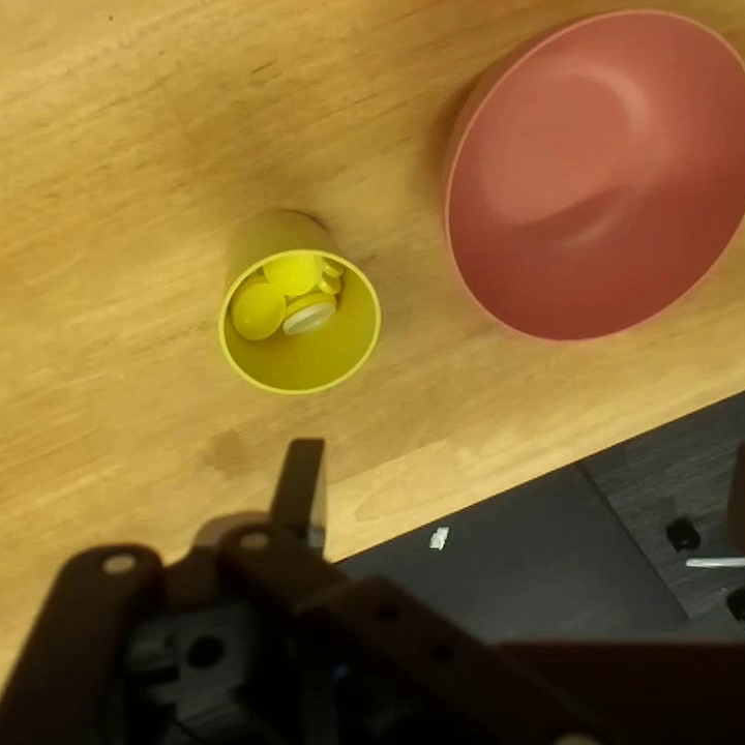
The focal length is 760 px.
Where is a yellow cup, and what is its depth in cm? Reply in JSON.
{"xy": [303, 363], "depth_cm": 39.4}
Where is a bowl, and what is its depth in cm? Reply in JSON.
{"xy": [602, 169], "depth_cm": 43.9}
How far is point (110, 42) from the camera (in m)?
0.356
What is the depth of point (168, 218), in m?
0.406
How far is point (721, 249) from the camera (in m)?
0.415
